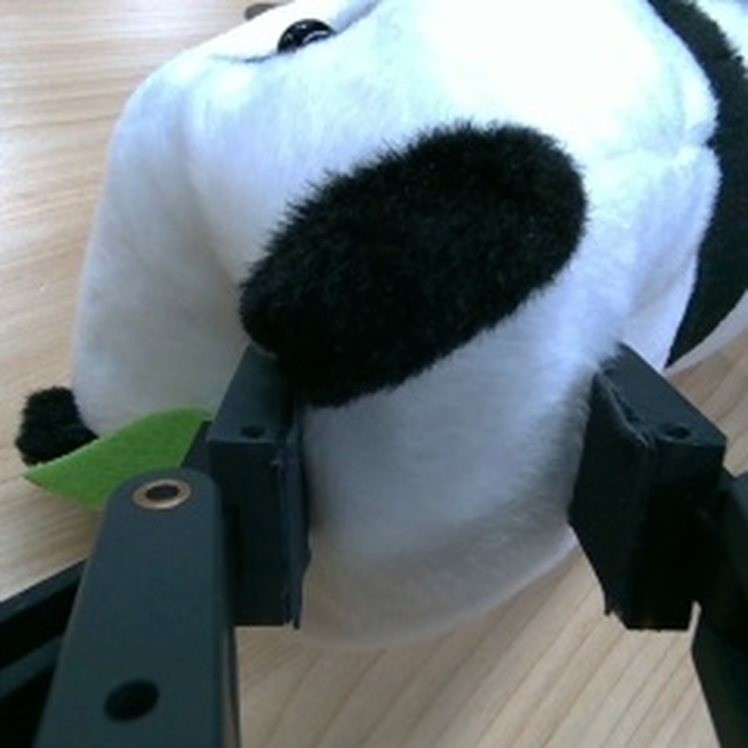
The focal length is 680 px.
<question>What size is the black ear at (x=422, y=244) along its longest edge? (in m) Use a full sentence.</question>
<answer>The actual length of the black ear at (x=422, y=244) is close to 0.04 meters.</answer>
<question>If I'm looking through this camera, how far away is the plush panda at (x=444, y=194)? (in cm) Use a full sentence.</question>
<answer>From the viewpoint of this photo, the plush panda at (x=444, y=194) is 8 centimeters away.</answer>
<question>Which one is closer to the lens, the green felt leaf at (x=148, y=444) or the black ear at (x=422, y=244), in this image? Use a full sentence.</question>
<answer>Comparing the green felt leaf at (x=148, y=444) with the black ear at (x=422, y=244), the nearer to the camera is the black ear.</answer>
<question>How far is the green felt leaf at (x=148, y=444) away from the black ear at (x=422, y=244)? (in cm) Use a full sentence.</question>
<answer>From the green felt leaf at (x=148, y=444) to the black ear at (x=422, y=244) it is 7 centimeters.</answer>
